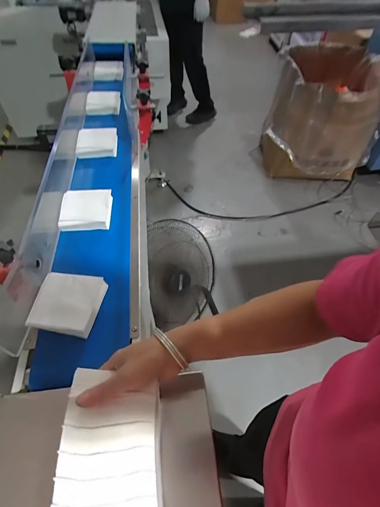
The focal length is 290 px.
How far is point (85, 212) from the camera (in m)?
0.626
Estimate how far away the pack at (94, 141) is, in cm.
80.2
